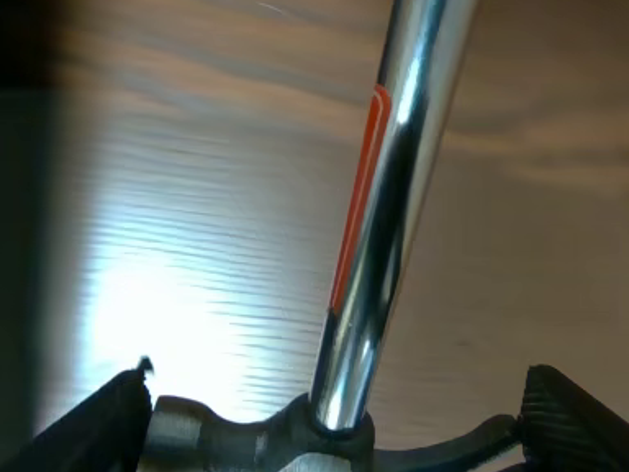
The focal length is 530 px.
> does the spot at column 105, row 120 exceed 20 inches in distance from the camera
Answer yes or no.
No.
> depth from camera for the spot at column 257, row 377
About 10.5 inches.
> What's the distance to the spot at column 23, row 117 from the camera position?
I'd estimate 8.8 inches.
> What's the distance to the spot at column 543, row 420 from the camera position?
Close to 3.2 inches.
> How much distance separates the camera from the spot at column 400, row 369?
The spot at column 400, row 369 sits about 10.5 inches away.
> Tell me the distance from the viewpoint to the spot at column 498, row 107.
It's about 9.0 inches away.
